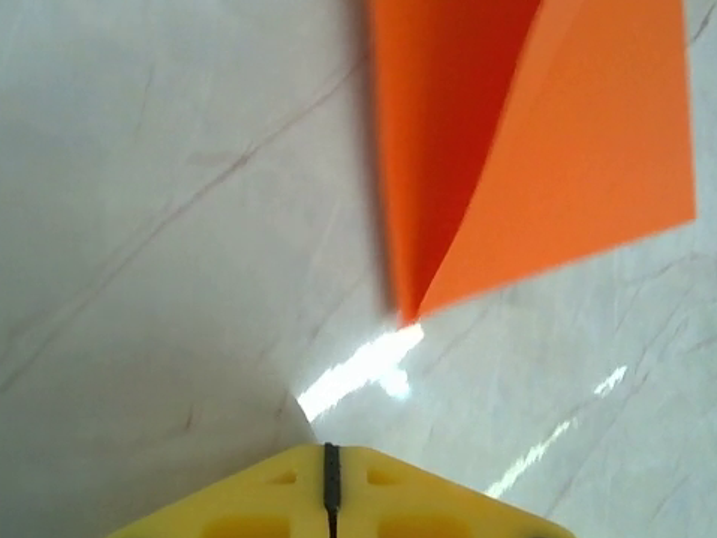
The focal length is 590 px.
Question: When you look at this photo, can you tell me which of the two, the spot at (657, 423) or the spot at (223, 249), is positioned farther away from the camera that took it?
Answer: The spot at (657, 423)

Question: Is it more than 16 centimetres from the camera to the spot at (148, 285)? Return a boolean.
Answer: False

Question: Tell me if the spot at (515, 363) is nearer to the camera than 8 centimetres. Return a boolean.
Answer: False

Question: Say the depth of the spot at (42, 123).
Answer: 7.1 centimetres

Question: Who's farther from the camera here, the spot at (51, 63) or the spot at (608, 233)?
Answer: The spot at (608, 233)

